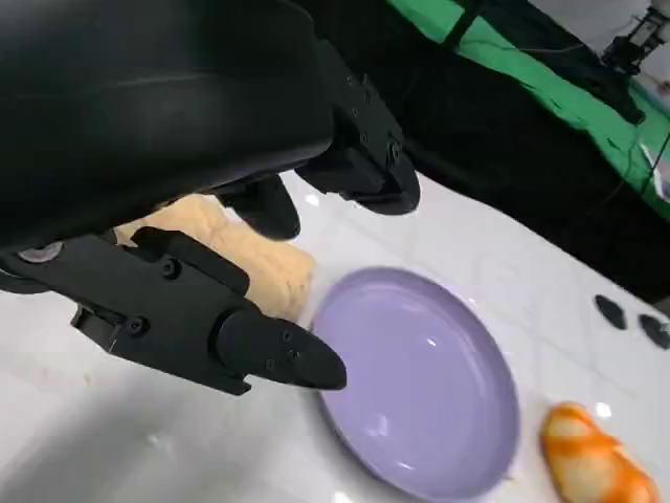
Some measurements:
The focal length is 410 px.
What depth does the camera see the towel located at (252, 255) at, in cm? 29.7 cm.
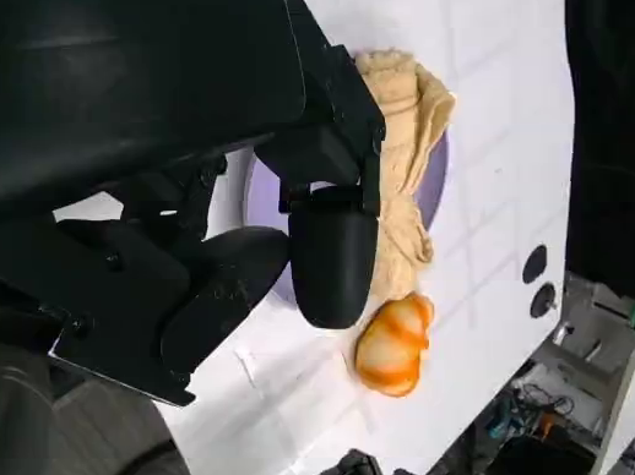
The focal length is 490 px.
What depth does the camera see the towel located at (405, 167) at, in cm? 33.2 cm.
